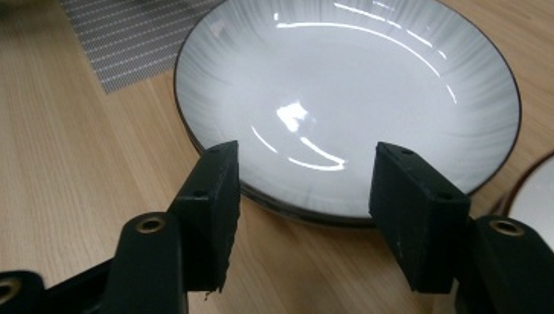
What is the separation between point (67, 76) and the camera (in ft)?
0.752

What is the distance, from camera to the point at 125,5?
0.914 feet

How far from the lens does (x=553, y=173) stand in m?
0.094

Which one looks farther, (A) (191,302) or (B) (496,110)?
(B) (496,110)

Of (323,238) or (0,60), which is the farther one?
(0,60)

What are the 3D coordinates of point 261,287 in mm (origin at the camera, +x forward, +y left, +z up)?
(152, 7, -60)

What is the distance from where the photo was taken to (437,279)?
7.6 centimetres

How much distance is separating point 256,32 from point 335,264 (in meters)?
0.153

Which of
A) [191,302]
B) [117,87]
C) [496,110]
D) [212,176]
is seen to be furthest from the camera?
[117,87]

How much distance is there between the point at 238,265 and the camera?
0.158 metres

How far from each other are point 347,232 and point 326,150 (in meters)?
0.046

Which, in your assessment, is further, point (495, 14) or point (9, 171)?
point (495, 14)

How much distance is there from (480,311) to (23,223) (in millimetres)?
199

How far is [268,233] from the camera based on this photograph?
167mm

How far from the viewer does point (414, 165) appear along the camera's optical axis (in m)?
0.084

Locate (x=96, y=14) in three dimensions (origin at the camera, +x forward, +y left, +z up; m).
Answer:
(0.271, 0.150, 0.119)

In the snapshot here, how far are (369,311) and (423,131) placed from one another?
10.1cm

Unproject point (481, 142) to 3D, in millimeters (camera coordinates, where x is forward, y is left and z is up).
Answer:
(166, -102, 7)

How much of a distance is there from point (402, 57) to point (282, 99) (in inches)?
3.44

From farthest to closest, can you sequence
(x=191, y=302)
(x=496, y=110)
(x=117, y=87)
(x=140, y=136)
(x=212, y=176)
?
(x=117, y=87), (x=140, y=136), (x=496, y=110), (x=191, y=302), (x=212, y=176)

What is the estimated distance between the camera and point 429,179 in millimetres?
78

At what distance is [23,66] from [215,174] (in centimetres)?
23.8

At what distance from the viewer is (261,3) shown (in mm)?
219
